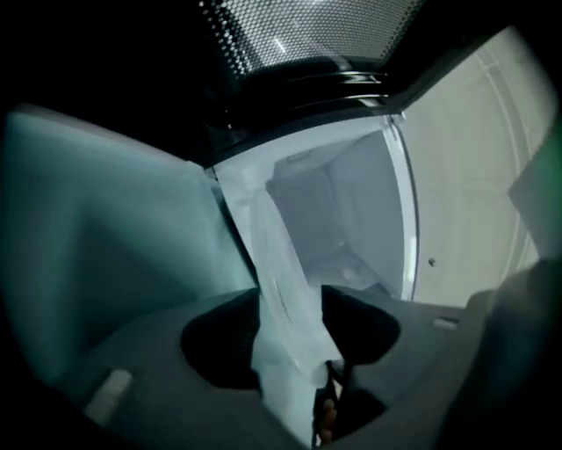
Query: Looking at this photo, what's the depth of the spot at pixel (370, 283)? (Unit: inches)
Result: 9.6 inches
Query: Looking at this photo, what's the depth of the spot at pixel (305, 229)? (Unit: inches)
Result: 15.7 inches
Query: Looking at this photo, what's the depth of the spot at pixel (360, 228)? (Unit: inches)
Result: 10.8 inches
